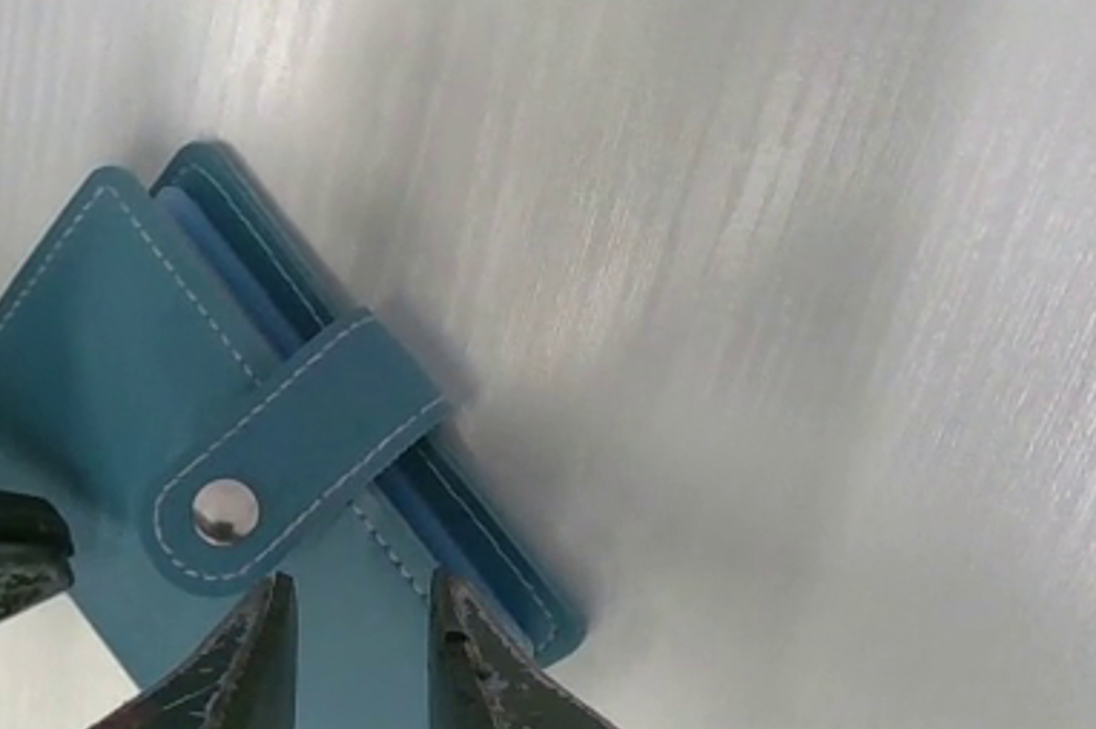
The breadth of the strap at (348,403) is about 2.1 cm.
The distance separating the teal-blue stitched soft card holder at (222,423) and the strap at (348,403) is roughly 1.9 cm.
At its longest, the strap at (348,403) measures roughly 4.7 cm.
